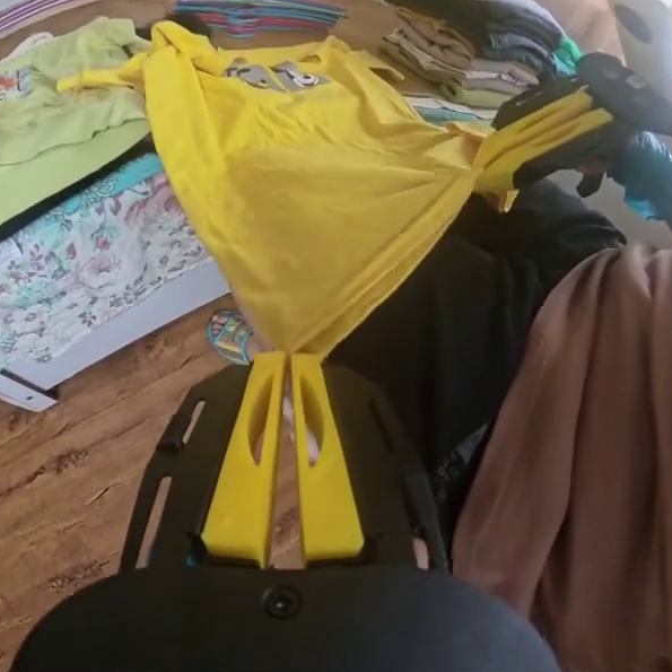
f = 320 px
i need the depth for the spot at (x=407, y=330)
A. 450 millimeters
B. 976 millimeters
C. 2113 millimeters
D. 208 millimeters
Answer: D
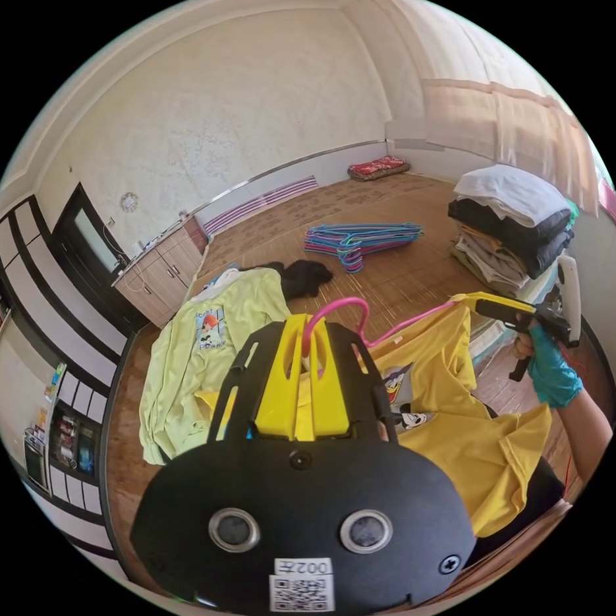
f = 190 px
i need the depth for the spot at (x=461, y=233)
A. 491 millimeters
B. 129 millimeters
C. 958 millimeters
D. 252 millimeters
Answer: A
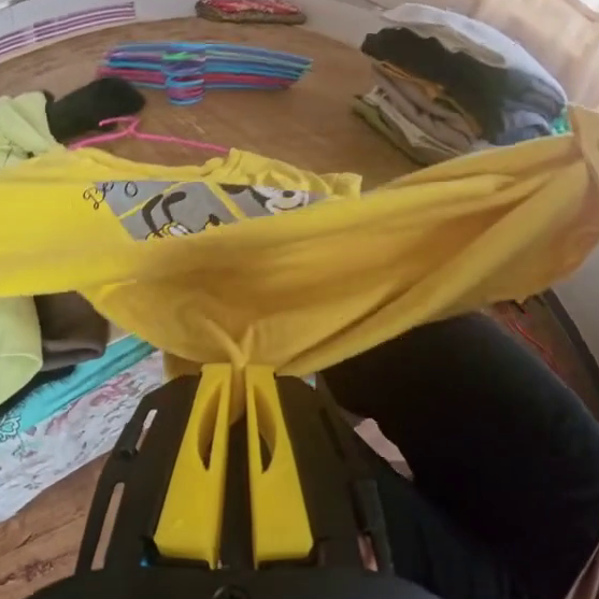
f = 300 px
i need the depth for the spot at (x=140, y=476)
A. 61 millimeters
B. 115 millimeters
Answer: A
